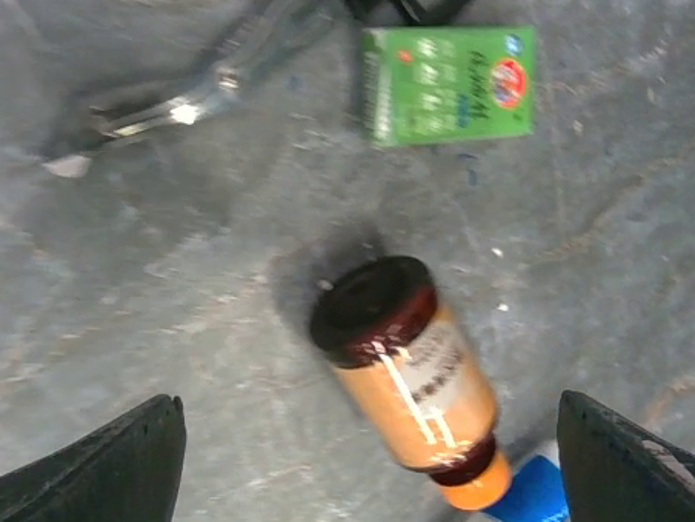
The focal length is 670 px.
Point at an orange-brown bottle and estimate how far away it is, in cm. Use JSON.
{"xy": [386, 331], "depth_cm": 20.0}
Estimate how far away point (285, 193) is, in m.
0.216
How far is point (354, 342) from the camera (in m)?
0.202
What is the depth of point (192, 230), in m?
0.207
